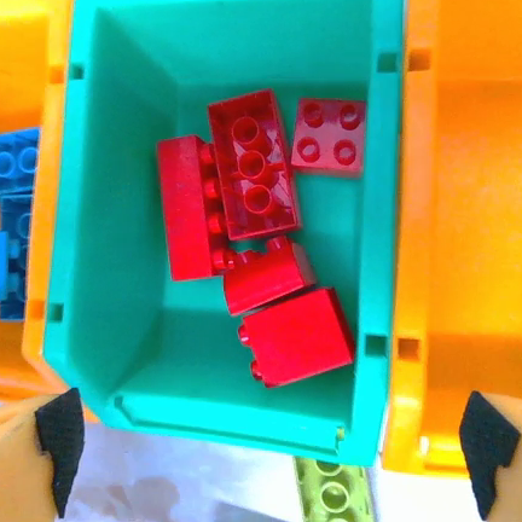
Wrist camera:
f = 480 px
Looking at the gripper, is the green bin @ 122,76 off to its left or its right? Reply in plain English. Left, that's it.
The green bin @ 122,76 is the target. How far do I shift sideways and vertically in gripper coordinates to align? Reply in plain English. Move 5.9 centimetres left and 4.8 centimetres up.
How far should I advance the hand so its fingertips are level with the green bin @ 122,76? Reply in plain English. I'd say 13.5 centimetres.
